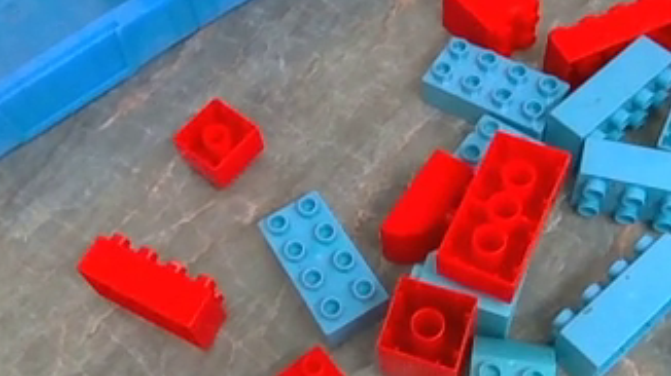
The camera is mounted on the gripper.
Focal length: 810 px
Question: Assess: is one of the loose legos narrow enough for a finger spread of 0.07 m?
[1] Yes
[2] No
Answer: 1

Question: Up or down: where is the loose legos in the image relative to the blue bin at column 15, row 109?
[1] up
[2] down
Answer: 2

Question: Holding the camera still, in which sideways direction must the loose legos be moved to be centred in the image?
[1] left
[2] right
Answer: 1

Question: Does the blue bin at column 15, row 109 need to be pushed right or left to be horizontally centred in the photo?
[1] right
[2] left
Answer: 1

